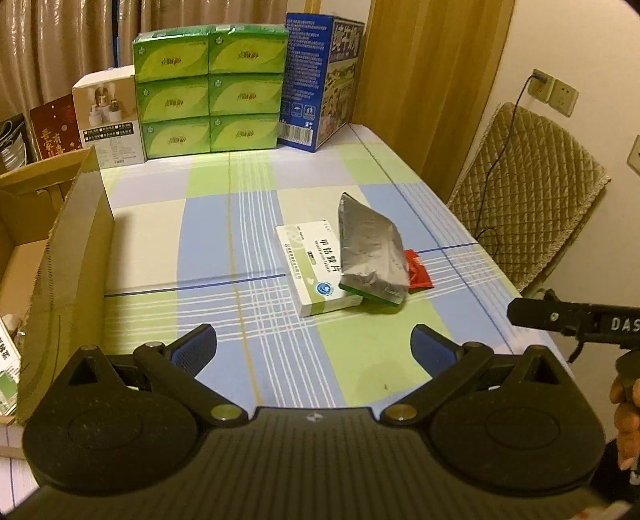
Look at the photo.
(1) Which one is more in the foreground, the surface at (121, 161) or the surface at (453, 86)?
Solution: the surface at (121, 161)
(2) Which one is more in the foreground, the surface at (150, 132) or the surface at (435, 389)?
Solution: the surface at (435, 389)
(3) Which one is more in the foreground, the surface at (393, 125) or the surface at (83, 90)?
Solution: the surface at (83, 90)
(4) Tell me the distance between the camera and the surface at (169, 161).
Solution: about 19.8 inches
